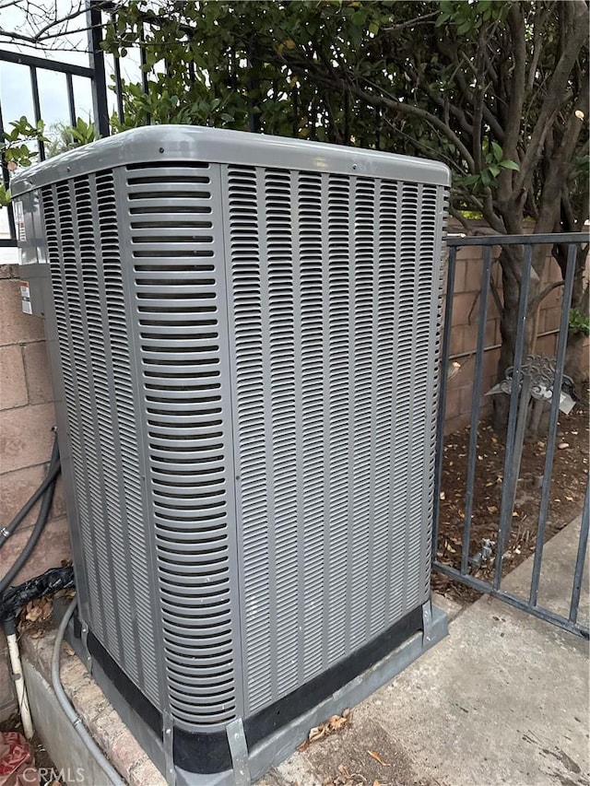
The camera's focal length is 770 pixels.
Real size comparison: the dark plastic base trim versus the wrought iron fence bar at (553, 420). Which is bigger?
The wrought iron fence bar.
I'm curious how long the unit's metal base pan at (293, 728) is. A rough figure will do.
0.7 meters.
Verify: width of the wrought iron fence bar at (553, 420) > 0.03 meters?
No.
